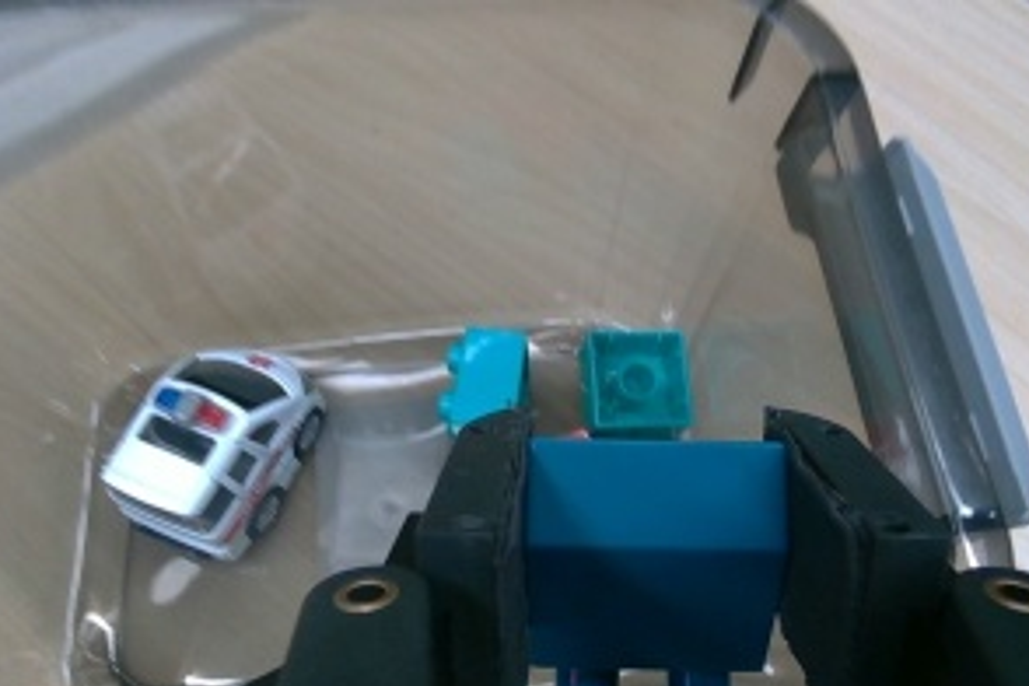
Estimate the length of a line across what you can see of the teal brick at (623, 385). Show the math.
True size ≈ 3.4 cm
Edges: (582, 385), (687, 385)
Size in the image = 687 - 582 = 105 px
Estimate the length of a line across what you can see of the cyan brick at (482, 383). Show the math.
True size ≈ 2.2 cm
Edges: (453, 383), (526, 383)
Size in the image = 526 - 453 = 73 px
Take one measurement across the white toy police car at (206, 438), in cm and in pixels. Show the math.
True size ≈ 4.8 cm
Edges: (143, 407), (293, 482)
Size in the image = √((293 - 143)² + (482 - 407)²) = 168 px
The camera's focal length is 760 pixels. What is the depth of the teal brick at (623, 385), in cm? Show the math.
Depth = focal length × true size / size in the image = 760 × 3.4 / 105 = 24.6 cm
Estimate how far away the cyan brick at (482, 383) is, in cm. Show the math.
Depth = focal length × true size / size in the image = 760 × 2.2 / 73 = 22.9 cm
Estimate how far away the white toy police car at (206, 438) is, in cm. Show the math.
Depth = focal length × true size / size in the image = 760 × 4.8 / 168 = 21.7 cm
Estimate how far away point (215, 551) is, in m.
0.224
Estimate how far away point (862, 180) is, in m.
0.150
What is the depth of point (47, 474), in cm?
24.9
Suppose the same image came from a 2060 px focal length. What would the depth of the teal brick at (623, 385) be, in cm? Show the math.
Depth = focal length × true size / size in the image = 2060 × 3.4 / 105 = 66.7 cm
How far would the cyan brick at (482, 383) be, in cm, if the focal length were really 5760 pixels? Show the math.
Depth = focal length × true size / size in the image = 5760 × 2.2 / 73 = 173.6 cm
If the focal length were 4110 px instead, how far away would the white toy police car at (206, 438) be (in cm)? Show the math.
Depth = focal length × true size / size in the image = 4110 × 4.8 / 168 = 117.4 cm
